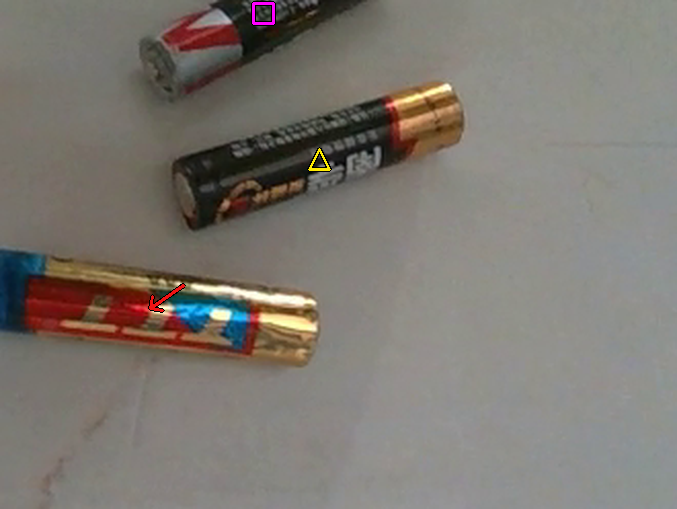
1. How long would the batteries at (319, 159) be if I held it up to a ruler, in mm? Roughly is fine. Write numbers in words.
forty-four millimetres
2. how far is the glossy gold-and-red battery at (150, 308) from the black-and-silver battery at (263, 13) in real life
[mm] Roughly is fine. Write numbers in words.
forty-five millimetres
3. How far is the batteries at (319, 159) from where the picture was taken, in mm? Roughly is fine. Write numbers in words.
one hundred ten millimetres
